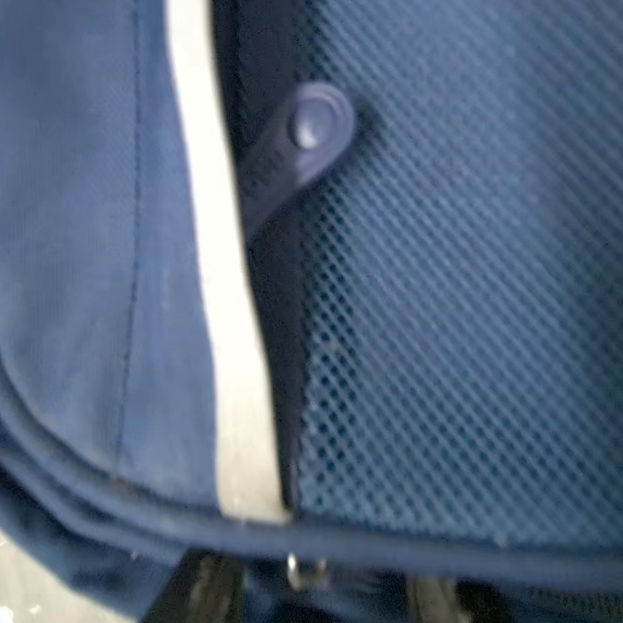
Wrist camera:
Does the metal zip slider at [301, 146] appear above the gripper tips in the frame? Yes.
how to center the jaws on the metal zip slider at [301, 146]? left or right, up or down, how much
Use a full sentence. Depth aside, aligning with the metal zip slider at [301, 146] needs a move of 4 millimetres to the left and 73 millimetres up.
